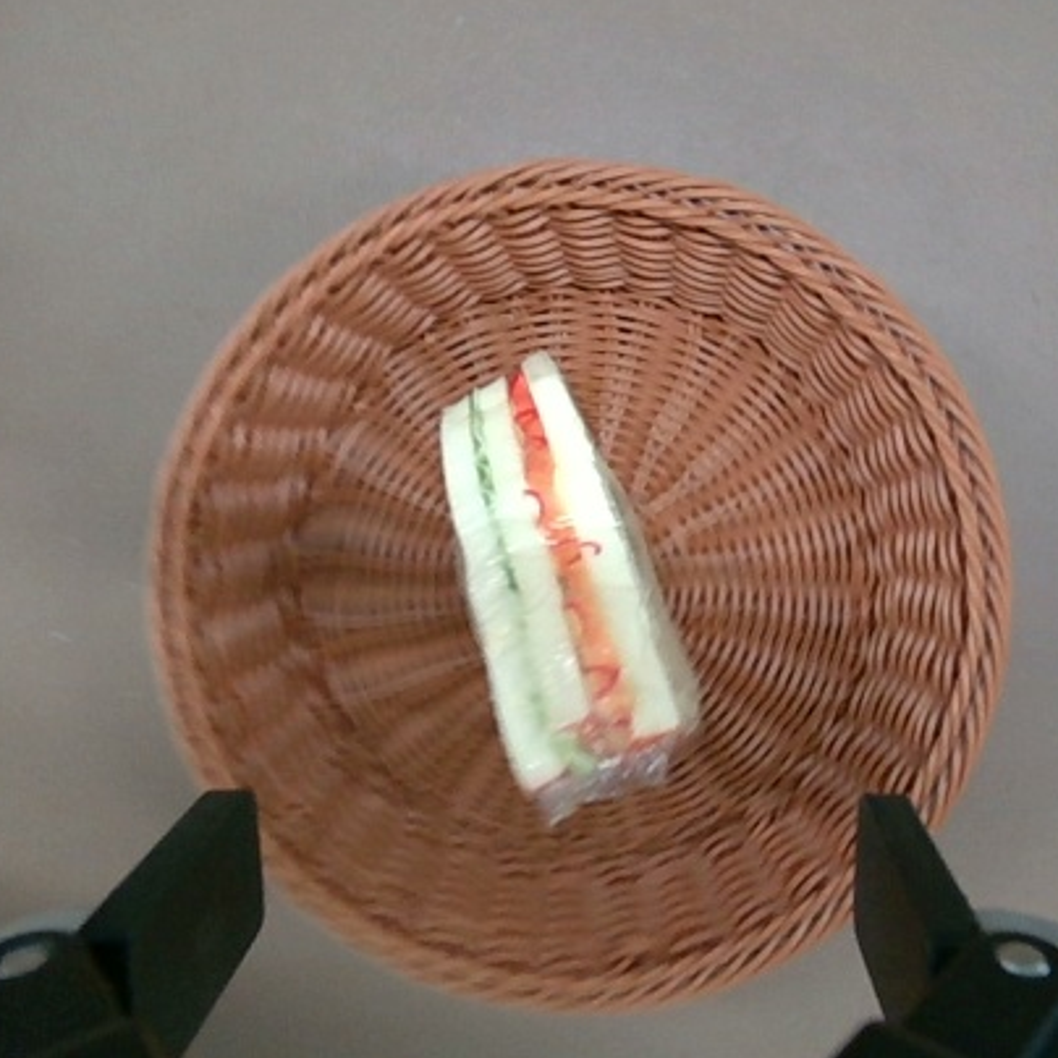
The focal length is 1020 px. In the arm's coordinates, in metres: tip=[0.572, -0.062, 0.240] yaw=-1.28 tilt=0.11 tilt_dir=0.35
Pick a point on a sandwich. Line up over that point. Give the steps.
Sandwich: pixel (559, 587)
Spot straight below the gripper: (597, 648)
Offset right in the image ~ -0.011 m
Offset up in the image ~ 0.016 m
Image right, in the arm's axes = (cos(yaw), sin(yaw)) = (cos(-1.28), sin(-1.28)) = (0.287, -0.958)
Image up, in the arm's axes = (-sin(yaw), cos(yaw)) = (0.958, 0.287)
Move = offset right * image right + offset up * image up = -0.011 * (0.287, -0.958) + 0.016 * (0.958, 0.287) = (0.012, 0.015) m
Target = tip + move = (0.572, -0.062) + (0.012, 0.015) = (0.584, -0.047) m
Distance to move = sqrt(0.012**2 + 0.015**2) = 0.019 m
Lined up to begin with (within 0.02 m)? 0.019 < 0.02, so yes
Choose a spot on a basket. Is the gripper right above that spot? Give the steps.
Basket: pixel (868, 525)
Spot straight below the gripper: (597, 648)
Offset right in the image ~ 0.099 m
Offset up in the image ~ 0.023 m
Image right, in the arm's axes = (cos(yaw), sin(yaw)) = (cos(-1.28), sin(-1.28)) = (0.287, -0.958)
Image up, in the arm's axes = (-sin(yaw), cos(yaw)) = (0.958, 0.287)
Move = offset right * image right + offset up * image up = 0.099 * (0.287, -0.958) + 0.023 * (0.958, 0.287) = (0.050, -0.088) m
Target = tip + move = (0.572, -0.062) + (0.050, -0.088) = (0.622, -0.150) m
Distance to move = sqrt(0.050**2 + (-0.088)**2) = 0.101 m
Lined up (within 0.02 m)? 0.101 >= 0.02, so no
